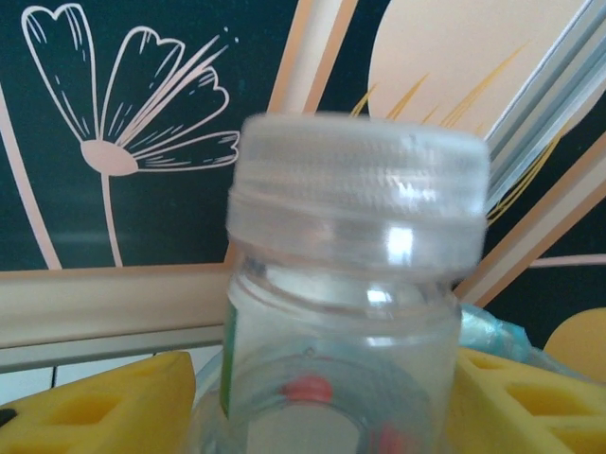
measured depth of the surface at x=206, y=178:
33 centimeters
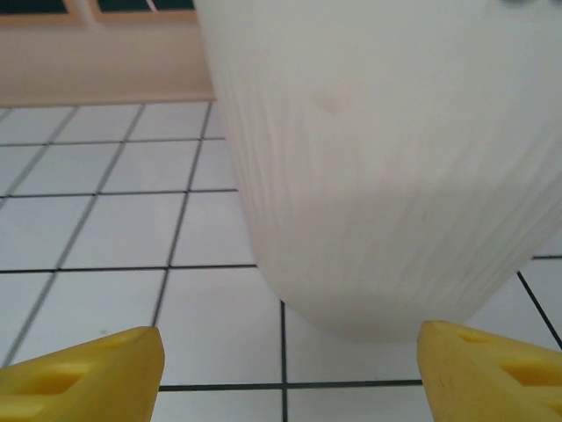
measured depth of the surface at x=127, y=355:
7 centimeters
